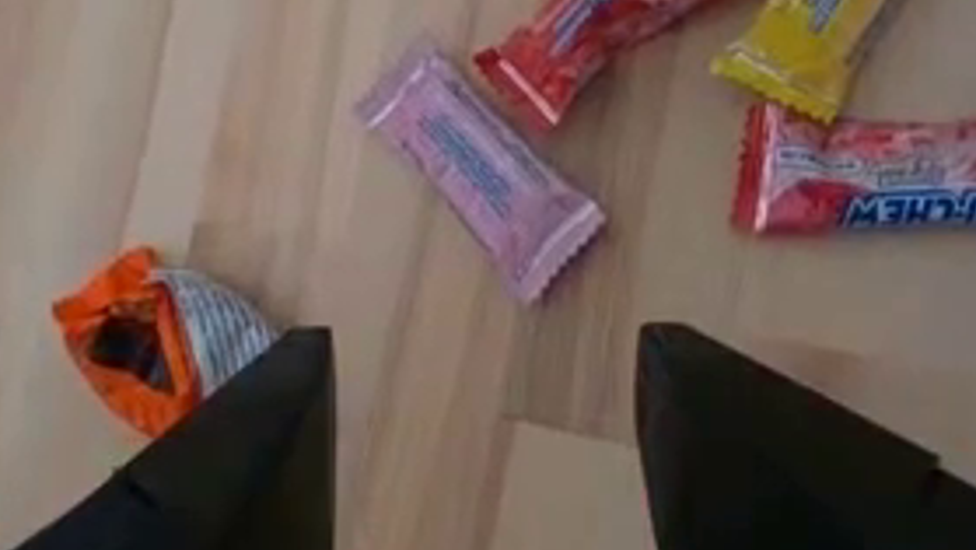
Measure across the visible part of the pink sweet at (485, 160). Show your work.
Actual span ≈ 2.2 cm
Edges: (447, 199), (517, 130)
Apparent span = √((517 - 447)² + (199 - 130)²) = 98 px
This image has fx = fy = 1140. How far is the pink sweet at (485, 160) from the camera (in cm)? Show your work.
Depth = focal length × actual span / apparent span = 1140 × 2.2 / 98 = 25.6 cm
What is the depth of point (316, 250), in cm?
27.4
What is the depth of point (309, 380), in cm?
9.1
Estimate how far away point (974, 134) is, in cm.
20.1
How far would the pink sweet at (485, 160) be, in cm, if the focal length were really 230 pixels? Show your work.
Depth = focal length × actual span / apparent span = 230 × 2.2 / 98 = 5.2 cm
